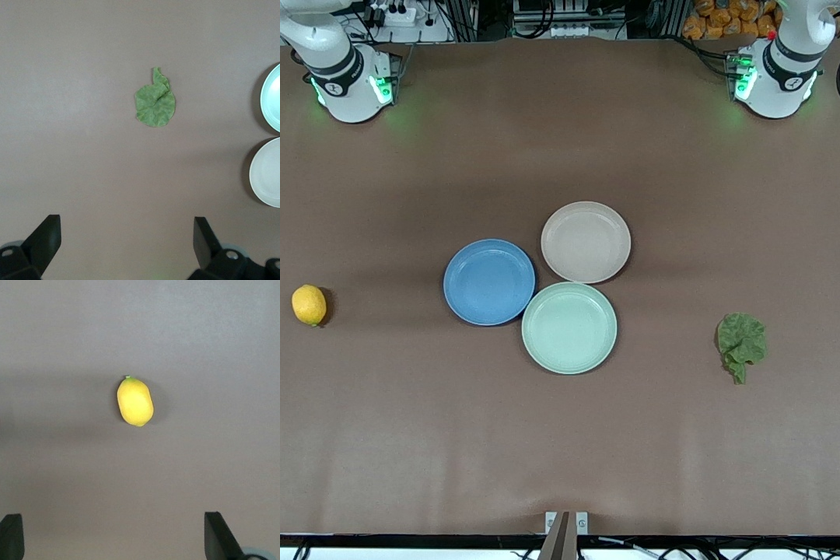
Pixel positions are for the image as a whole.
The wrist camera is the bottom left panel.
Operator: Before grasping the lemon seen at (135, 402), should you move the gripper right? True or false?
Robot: true
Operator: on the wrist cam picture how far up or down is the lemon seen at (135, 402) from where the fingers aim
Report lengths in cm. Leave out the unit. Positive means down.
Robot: -2.1
